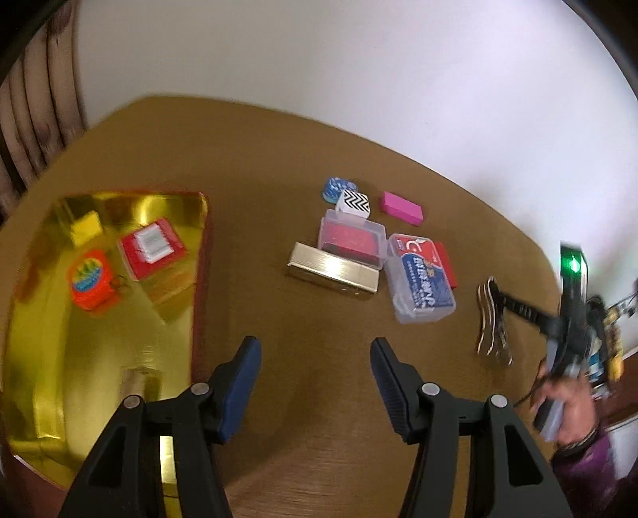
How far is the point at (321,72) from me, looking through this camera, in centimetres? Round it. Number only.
35
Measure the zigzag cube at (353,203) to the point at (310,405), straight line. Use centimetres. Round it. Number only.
23
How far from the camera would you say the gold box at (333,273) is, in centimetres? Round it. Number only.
24
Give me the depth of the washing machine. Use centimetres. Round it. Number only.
not in the image
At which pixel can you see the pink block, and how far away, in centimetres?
(401,207), 34 cm
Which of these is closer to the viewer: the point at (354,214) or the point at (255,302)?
point at (255,302)
